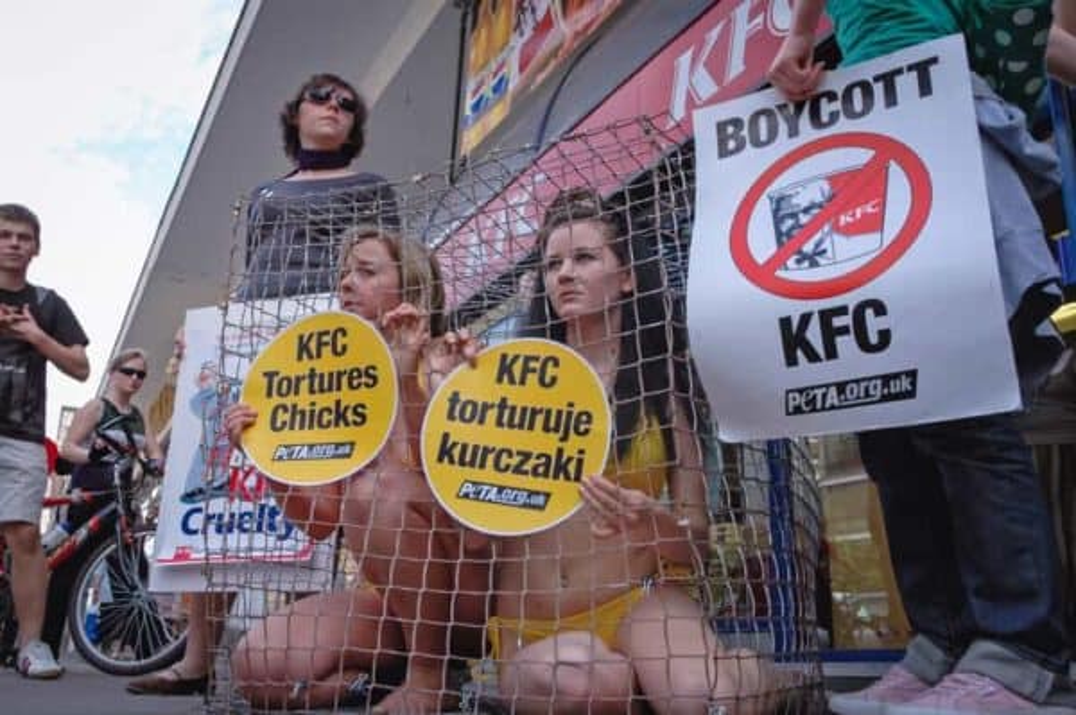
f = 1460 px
Any idea how far the white placard at (849, 255) is from the yellow round sign at (515, 438)?
roughly 0.76 m
Does the gap between the lens and the yellow round sign at (515, 438) exceed 1 m? (Y/N)
Y
What's the depth to pixel (777, 257)?
roughly 2.85 m
How much further away from here is pixel (664, 198) than the white placard at (849, 255)?
roughly 0.45 m
Work out how far pixel (664, 198) is from pixel (777, 257).
roughly 0.45 m
Between pixel (768, 212) and pixel (214, 493), which is nearer the lens?
pixel (768, 212)
What is the Euclidean distance between pixel (214, 493) and pixel (768, 212)?
roughly 1.72 m
